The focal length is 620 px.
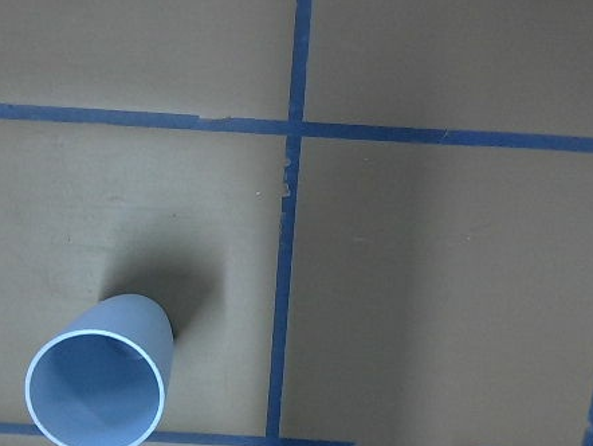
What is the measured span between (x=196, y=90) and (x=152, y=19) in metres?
0.05

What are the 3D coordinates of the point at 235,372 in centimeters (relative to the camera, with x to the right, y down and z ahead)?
(-4.5, 11.1, 45.3)

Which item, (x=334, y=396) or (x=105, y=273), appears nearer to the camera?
(x=105, y=273)

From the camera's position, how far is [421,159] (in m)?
0.43

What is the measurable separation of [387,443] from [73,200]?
0.29m

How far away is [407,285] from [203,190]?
0.520 feet

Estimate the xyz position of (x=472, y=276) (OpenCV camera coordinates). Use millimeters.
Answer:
(124, 38, 446)

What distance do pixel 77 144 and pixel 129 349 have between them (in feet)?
0.49

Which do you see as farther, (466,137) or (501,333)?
(501,333)

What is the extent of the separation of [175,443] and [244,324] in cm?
11.1

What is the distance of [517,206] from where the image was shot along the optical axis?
437 millimetres

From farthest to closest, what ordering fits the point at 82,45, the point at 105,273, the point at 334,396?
the point at 334,396, the point at 105,273, the point at 82,45

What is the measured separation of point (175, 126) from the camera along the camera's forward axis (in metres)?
0.41

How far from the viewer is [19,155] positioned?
412mm

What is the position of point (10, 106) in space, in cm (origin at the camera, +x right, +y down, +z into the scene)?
(-18.9, -7.7, 40.5)

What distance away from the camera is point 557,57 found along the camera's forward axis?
419 mm

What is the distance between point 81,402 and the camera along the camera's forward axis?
37.7 centimetres

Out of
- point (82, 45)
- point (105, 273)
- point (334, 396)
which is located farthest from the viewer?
point (334, 396)

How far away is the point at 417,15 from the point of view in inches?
16.09

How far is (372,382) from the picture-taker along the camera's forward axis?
459 millimetres

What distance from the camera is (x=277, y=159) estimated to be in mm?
422

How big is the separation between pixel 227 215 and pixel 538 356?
0.25 meters

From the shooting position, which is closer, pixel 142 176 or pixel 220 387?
pixel 142 176
